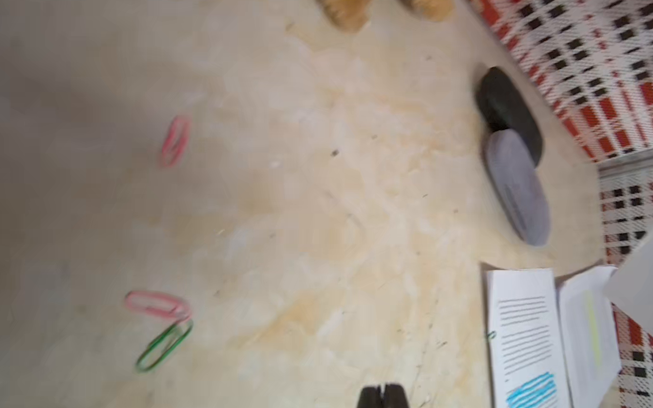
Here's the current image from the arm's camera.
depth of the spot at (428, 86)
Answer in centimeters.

It's about 34.0 centimeters away.

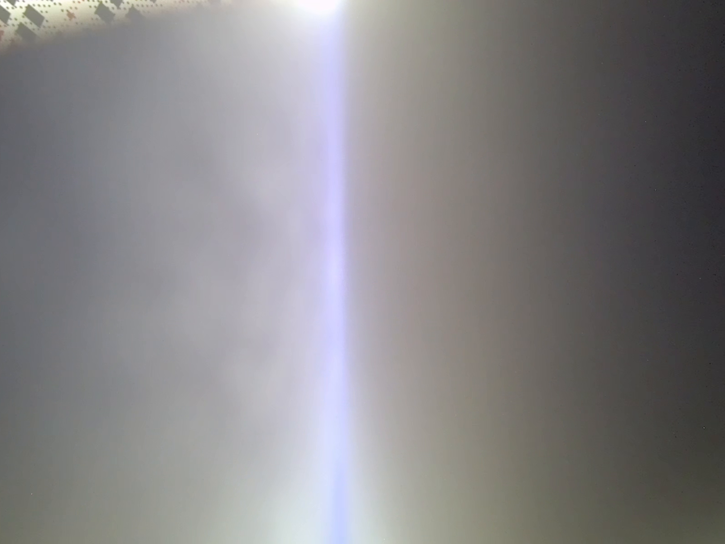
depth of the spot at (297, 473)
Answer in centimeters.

It's about 3.8 centimeters away.

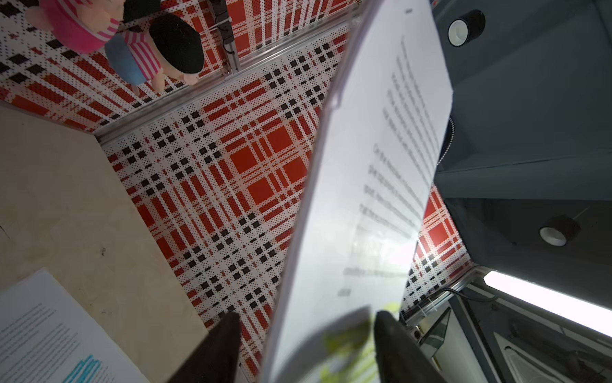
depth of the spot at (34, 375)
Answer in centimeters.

It's about 28.4 centimeters away.

